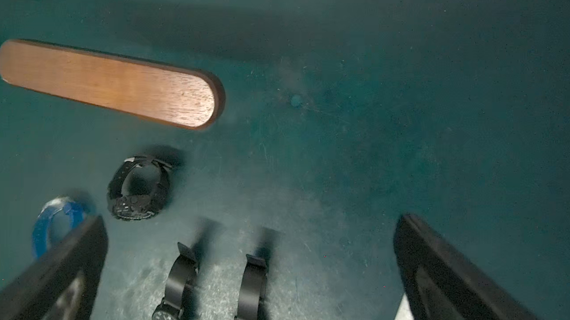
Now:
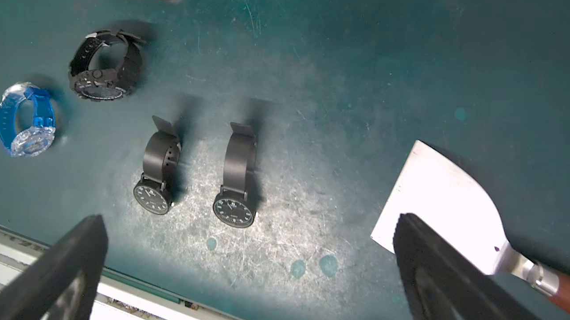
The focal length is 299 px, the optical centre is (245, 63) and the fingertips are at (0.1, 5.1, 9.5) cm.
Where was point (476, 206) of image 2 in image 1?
out of view
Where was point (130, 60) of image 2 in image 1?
[162, 186]
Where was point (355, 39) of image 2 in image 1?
[353, 179]
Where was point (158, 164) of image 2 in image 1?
[178, 290]
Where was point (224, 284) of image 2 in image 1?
out of view
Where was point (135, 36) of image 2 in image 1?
[167, 164]
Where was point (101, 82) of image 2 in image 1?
[136, 207]
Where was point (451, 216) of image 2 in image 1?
out of view
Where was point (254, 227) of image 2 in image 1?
out of view
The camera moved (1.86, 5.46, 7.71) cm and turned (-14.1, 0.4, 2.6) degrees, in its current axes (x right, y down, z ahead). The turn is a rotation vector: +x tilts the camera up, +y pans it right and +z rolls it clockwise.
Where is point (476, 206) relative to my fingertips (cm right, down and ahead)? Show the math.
Match in image 1: out of view, so can't triangulate
Estimated depth ~ 23.6 cm
Right of the camera ~ 18.2 cm
Down from the camera ~ 10.6 cm
Offset = (right, down, depth) - fingertips = (18.2, 10.6, 23.6) - (0.1, 5.1, 9.5) = (18.1, 5.5, 14.1) cm
Would the fingertips close on that exact spot? no
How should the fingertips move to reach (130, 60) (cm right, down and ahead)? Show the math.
Match in image 1: (162, 186)
Lens distortion: small, but non-square pixels can throw off triangulation
Estimated depth ~ 30.9 cm
Right of the camera = (x - centre x) * depth / focal length = (130 - 245) * 30.9 / 299 = -11.9 cm
Down from the camera = (y - centre y) * depth / focal length = (60 - 63) * 30.9 / 299 = -0.3 cm
Offset = (right, down, depth) - fingertips = (-11.9, -0.3, 30.9) - (0.1, 5.1, 9.5) = (-12.0, -5.4, 21.4) cm
Would the fingertips close on that exact spot? no
